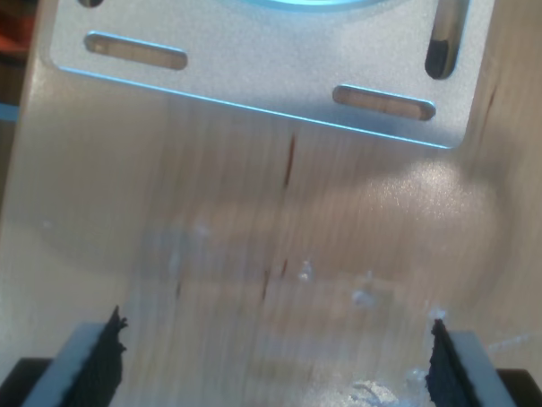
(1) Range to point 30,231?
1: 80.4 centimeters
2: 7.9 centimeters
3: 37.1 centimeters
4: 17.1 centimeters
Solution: 4
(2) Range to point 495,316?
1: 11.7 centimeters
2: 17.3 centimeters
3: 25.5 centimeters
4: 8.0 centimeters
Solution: 2
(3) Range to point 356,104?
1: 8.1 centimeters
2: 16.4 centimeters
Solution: 2
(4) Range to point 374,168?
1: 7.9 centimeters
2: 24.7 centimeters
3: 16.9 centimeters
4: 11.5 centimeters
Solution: 3
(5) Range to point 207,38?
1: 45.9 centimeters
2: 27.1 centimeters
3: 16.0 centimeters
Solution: 3
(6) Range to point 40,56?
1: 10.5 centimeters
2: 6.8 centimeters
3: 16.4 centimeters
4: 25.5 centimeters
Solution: 3
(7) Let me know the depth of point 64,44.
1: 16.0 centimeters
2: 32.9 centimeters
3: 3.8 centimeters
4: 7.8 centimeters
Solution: 1
